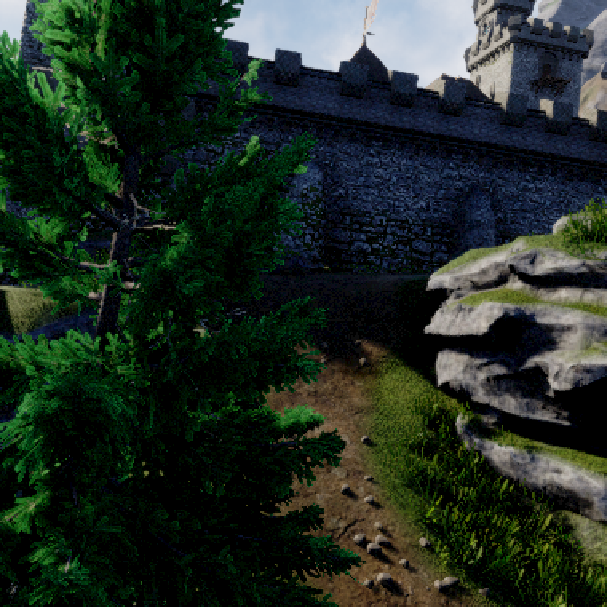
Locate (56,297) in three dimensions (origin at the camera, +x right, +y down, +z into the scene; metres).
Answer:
(-2.46, -0.07, 4.93)

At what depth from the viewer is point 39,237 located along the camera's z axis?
4223 millimetres

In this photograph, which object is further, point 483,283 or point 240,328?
point 483,283

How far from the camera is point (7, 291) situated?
14549mm

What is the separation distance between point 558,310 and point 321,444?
29.3 feet

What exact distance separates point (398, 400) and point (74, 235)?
39.8 feet

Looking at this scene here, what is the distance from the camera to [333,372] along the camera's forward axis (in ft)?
54.9

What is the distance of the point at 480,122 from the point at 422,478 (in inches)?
945

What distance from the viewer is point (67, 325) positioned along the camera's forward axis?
1407cm

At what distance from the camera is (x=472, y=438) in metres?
13.7

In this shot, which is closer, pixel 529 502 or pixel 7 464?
pixel 7 464

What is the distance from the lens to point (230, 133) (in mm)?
5171

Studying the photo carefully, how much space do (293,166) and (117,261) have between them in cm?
198

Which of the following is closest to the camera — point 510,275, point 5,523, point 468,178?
point 5,523

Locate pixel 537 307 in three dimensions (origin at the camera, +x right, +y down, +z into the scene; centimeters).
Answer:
(536, -1, 1246)

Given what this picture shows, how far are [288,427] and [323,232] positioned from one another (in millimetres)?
23033

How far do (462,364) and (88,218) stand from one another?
58.9 ft

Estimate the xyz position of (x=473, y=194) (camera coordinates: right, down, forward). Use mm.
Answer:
(9992, -6632, 30588)

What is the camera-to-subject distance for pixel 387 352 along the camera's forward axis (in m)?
17.8

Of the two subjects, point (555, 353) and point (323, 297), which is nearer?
point (555, 353)

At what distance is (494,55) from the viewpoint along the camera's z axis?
218 feet

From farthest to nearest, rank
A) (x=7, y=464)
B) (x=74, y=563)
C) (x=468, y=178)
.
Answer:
(x=468, y=178), (x=7, y=464), (x=74, y=563)

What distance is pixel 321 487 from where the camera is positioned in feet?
38.2
